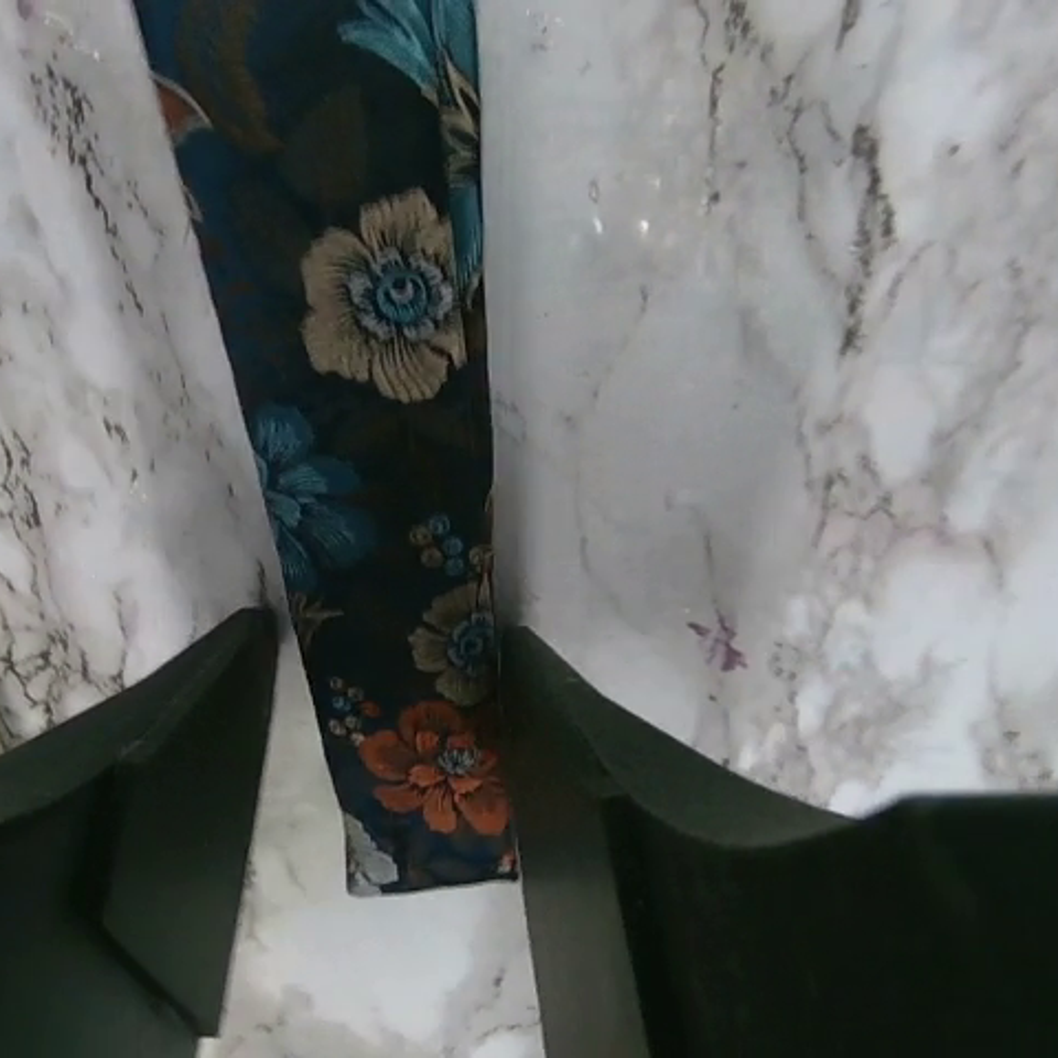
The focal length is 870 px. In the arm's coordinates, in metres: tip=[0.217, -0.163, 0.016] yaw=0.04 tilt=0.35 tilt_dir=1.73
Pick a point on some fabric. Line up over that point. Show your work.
Fabric: at (322, 120)
Where the gripper would land: (372, 648)
Gap right in the picture ≈ -0.003 m
Gap up in the picture ≈ 0.084 m
Picture right, in the arm's axes = (cos(yaw), sin(yaw)) = (cos(0.04), sin(0.04)) = (0.999, 0.040)
Picture up, in the arm's axes = (-sin(yaw), cos(yaw)) = (-0.040, 0.999)
Move = gap right × picture right + gap up × picture up = -0.003 × (0.999, 0.040) + 0.084 × (-0.040, 0.999) = (-0.006, 0.084) m
Goal = tip + move = (0.217, -0.163) + (-0.006, 0.084) = (0.211, -0.079) m
Distance to move = √((-0.006)² + 0.084²) = 0.084 m
Lined up before the move (within 0.02 m)? 0.084 ≥ 0.02, so no
